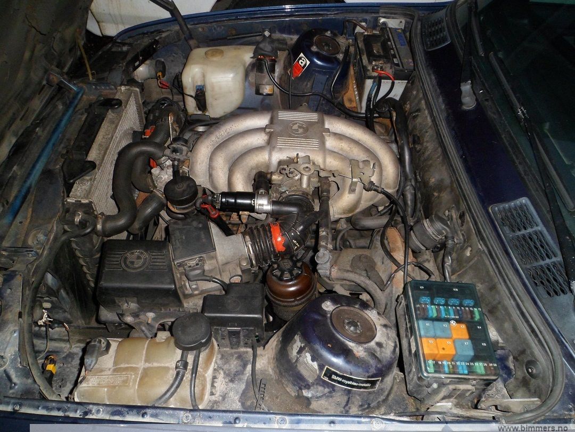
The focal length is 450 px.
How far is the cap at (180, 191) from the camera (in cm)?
106.4
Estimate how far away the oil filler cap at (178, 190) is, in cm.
106.4
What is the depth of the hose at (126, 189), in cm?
109.5
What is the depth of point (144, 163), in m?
1.25
